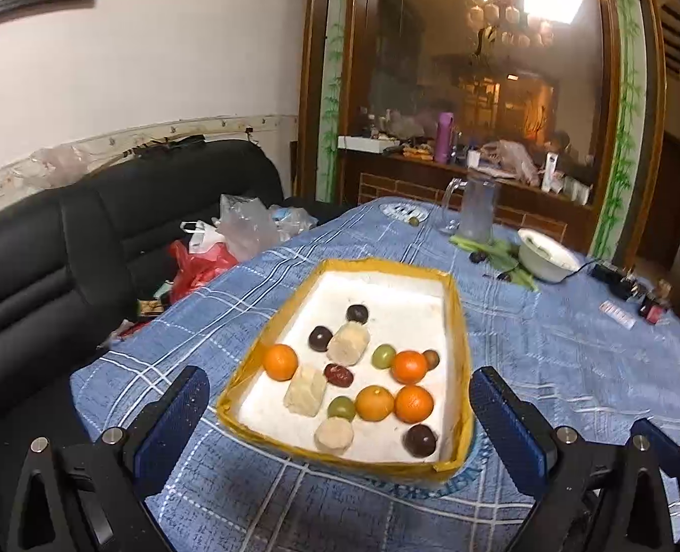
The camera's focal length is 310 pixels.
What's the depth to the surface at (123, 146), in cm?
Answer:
90 centimeters.
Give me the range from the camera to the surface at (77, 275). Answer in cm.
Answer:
66 centimeters.
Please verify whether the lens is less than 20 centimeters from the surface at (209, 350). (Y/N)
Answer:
N.
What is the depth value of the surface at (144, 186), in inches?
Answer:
34 inches.
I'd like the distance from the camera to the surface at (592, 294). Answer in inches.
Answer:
19 inches.
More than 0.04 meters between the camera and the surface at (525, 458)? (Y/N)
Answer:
Y.
